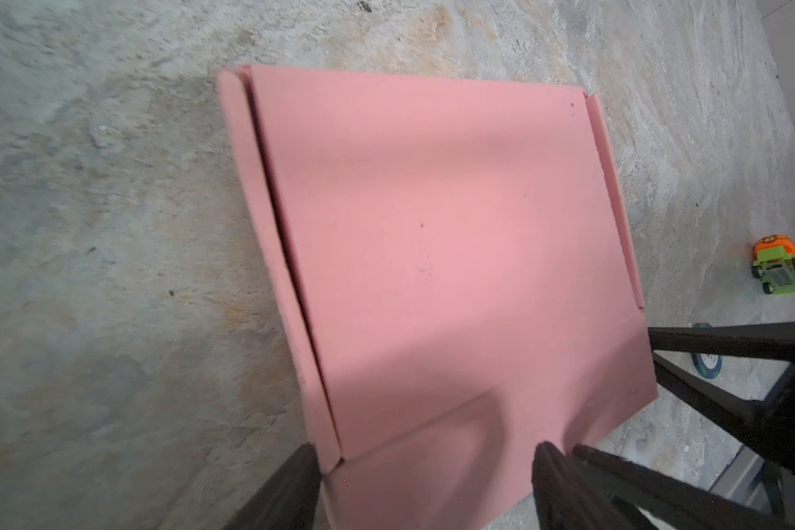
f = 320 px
After mirroring the image left-to-right, on which side of the gripper, left or right, would the green-orange toy car sit?
=> Left
To approach the green-orange toy car from its side facing away from the gripper, should you come in from the left or right, in the camera's view?
=> Right
